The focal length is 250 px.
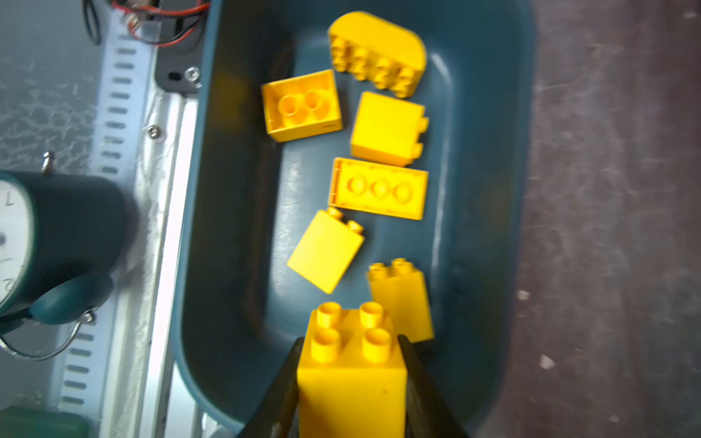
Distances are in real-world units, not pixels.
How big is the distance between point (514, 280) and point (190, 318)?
0.162 metres

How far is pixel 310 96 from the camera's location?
166 mm

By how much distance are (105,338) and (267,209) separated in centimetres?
15.4

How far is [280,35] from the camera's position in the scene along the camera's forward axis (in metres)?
0.176

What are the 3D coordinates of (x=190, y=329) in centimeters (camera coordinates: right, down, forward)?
(-8.0, 5.6, 12.5)

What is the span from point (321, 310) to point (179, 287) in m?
0.081

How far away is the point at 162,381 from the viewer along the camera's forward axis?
0.186m

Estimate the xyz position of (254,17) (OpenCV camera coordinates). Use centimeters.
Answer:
(-5.6, -11.2, 15.1)

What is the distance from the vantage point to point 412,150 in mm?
151

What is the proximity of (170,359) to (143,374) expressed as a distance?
2.2 cm

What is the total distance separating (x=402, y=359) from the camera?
7.4cm

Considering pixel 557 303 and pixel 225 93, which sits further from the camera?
pixel 557 303

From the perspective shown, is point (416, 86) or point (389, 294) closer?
point (389, 294)

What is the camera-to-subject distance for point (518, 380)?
0.179 metres

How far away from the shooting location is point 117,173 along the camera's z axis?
190mm

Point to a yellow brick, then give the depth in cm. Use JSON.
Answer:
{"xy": [351, 382], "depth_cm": 6.8}

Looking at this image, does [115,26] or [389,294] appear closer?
[389,294]

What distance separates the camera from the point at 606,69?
185mm
